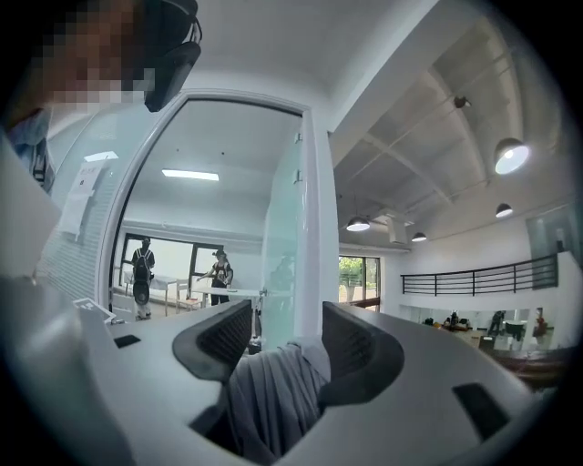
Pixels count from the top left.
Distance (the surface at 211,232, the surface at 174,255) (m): 1.33
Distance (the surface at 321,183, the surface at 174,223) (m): 3.68
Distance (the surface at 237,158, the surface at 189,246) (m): 2.52
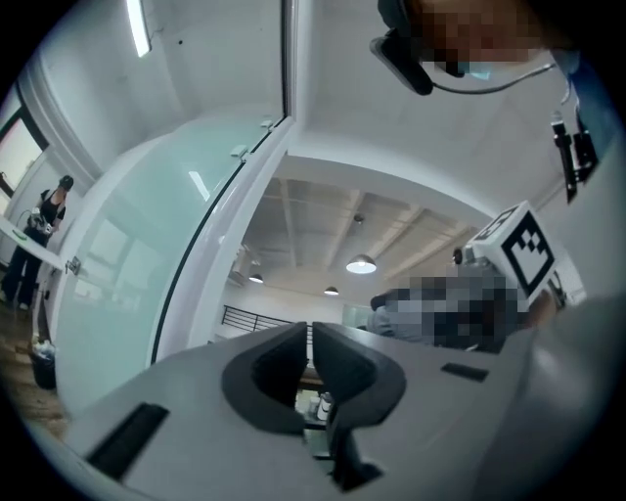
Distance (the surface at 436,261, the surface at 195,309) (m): 5.98
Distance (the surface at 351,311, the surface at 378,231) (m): 3.45
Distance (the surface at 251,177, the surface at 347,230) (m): 3.43
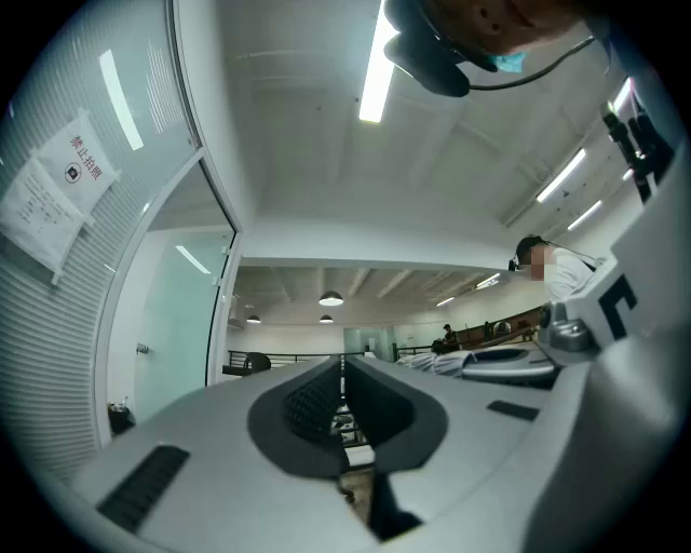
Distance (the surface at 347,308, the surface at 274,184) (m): 5.38
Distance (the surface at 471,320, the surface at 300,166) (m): 7.99
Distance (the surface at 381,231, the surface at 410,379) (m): 2.18
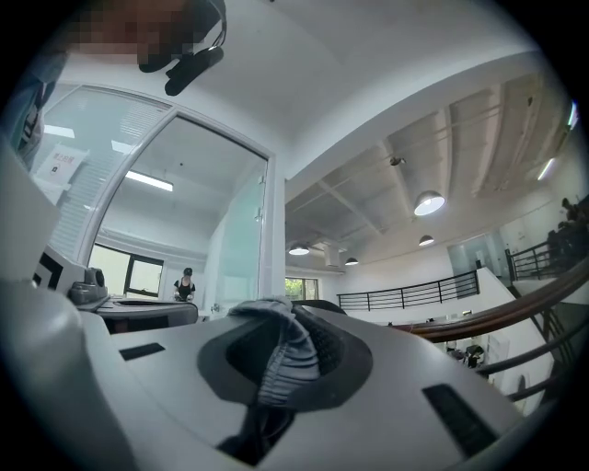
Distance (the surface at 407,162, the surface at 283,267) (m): 3.50
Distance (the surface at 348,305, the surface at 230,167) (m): 6.37
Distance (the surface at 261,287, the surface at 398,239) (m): 5.32
